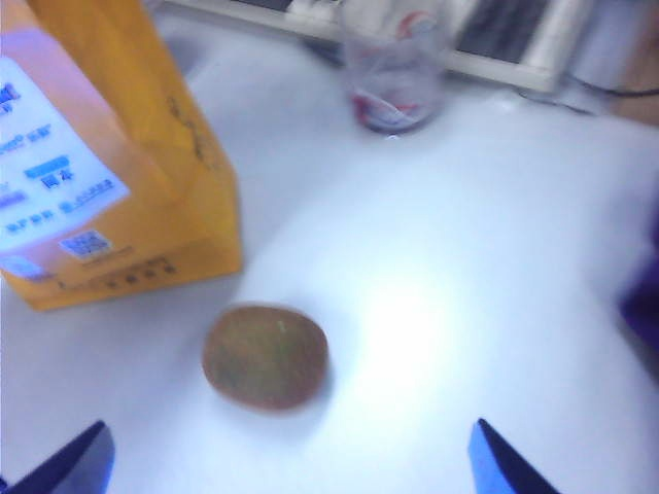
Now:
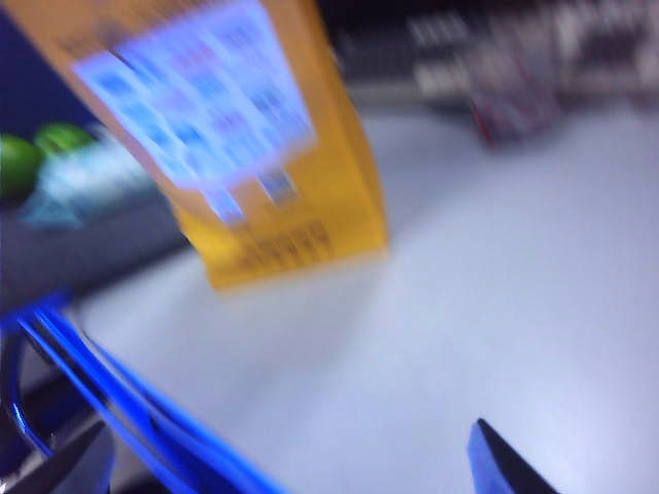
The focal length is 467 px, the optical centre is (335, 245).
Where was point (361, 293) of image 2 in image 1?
hidden
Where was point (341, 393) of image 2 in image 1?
[182, 475]
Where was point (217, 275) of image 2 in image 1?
[36, 300]
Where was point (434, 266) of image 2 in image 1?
[288, 305]
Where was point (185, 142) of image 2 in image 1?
out of view
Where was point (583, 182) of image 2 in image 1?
[448, 206]
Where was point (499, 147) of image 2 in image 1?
[374, 130]
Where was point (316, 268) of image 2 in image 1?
[160, 290]
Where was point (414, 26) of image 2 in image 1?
out of view
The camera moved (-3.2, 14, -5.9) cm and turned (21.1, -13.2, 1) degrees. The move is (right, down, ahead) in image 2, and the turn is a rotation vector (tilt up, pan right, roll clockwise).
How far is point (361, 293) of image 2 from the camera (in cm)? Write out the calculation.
Same point in image 1: hidden, so can't triangulate
Estimated depth ≈ 34.4 cm
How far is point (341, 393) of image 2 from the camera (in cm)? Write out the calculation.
Same point in image 1: (182, 475)
Lens distortion: small
Corrected for the turn = (182, 475) rotated by (-21.1, 13.2, -1) degrees = (274, 730)
Parallax in y = 730 − 393 = 337 px
Pixels from centre = 730 − 245 = 485 px
Depth = (focal length × move down − pixels from centre × move ahead) / parallax = (467 × 14 − 485 × (-5.9)) / 337 = (6538 − (-2861.5)) / 337 = 9399.5 / 337 = 27.9 cm
